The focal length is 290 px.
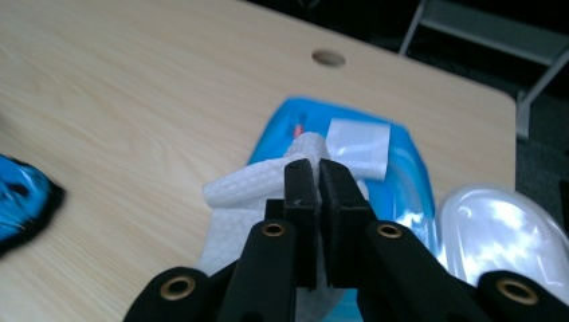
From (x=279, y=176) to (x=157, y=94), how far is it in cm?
27.2

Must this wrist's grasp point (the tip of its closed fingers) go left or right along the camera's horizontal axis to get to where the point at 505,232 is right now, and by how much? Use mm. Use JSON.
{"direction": "right", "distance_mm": 157}

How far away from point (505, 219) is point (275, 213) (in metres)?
0.225

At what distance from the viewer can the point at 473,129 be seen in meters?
0.329

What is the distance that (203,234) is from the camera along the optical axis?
21.2 centimetres

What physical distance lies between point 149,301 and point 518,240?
0.256 m

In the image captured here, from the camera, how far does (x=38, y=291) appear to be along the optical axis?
0.576 feet

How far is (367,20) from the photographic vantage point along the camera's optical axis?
116.5 cm

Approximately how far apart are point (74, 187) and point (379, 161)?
22.9 centimetres

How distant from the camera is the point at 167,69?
0.355 m

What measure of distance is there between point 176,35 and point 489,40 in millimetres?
1221

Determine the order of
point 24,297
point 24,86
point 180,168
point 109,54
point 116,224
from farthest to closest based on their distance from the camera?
point 109,54 → point 24,86 → point 180,168 → point 116,224 → point 24,297

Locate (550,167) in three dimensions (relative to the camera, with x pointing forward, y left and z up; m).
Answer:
(1.083, -0.996, -0.023)

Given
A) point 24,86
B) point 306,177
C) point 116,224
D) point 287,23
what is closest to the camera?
point 306,177

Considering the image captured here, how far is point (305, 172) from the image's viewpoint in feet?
0.293

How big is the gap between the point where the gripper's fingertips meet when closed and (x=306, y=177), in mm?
26

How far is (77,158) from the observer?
0.811 ft

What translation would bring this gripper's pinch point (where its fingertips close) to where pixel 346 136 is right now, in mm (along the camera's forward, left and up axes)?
(71, -30, 22)

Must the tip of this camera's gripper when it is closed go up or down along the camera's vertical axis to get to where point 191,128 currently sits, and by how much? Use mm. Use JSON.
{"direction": "up", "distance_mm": 39}

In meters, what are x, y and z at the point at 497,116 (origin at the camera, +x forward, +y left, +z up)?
(0.354, -0.260, 0.055)

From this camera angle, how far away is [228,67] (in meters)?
0.371

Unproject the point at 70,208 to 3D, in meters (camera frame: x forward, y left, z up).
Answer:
(0.215, 0.159, -0.036)

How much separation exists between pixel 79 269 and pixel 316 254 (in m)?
0.184

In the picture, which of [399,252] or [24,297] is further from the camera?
[24,297]

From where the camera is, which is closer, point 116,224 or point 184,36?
point 116,224

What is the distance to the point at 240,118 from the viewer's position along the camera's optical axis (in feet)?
0.998

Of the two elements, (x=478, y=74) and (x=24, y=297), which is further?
(x=478, y=74)
